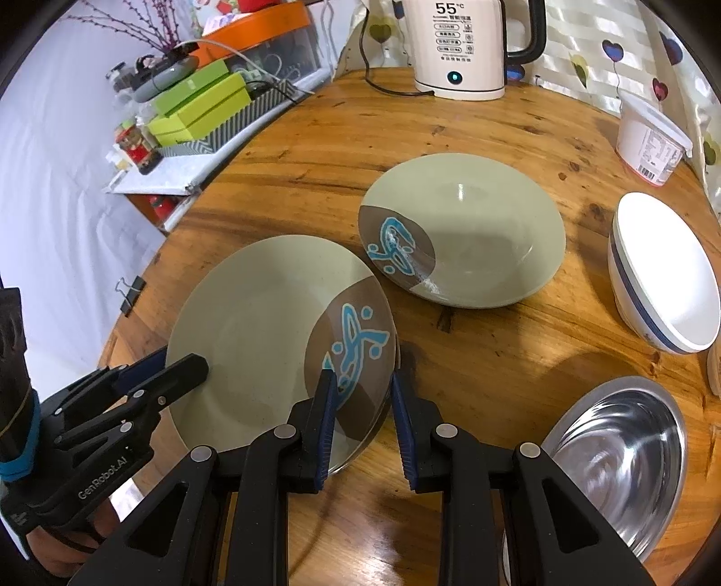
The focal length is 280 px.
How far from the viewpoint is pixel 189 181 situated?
35.2cm

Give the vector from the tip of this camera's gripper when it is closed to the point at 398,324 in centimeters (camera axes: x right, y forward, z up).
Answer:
(2.2, 4.1, 2.5)

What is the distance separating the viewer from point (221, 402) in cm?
14.2

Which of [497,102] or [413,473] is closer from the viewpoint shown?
[413,473]

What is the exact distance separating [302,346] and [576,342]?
0.553 feet

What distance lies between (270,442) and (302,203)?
0.725 ft

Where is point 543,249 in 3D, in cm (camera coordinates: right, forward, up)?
(12.1, 15.1, 3.8)

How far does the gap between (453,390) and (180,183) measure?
1.577 feet

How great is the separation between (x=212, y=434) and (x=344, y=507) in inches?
3.38

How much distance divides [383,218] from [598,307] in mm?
170

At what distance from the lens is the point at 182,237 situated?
0.903ft

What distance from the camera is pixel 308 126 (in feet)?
1.055

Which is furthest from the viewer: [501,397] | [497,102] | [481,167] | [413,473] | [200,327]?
[497,102]

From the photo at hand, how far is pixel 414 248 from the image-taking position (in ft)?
0.583

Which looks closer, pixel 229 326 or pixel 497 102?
pixel 229 326

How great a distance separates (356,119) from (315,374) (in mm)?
324

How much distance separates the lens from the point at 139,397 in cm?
9.9

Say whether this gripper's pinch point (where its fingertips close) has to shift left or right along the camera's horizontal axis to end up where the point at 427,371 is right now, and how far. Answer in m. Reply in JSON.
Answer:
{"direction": "right", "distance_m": 0.038}

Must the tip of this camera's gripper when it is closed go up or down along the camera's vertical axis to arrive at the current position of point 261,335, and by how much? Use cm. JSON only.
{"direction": "up", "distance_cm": 2.0}

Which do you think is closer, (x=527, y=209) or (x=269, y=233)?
(x=527, y=209)

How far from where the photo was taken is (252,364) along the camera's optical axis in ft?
0.487

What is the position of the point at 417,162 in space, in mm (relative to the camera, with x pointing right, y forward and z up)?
(48, 209, 121)

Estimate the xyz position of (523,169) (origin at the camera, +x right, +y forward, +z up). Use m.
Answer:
(0.156, 0.208, 0.131)

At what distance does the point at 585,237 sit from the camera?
16.4 centimetres

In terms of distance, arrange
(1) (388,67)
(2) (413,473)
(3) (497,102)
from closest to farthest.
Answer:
(2) (413,473)
(3) (497,102)
(1) (388,67)

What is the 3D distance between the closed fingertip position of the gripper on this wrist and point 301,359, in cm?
3.5

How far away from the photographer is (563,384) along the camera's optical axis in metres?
0.128
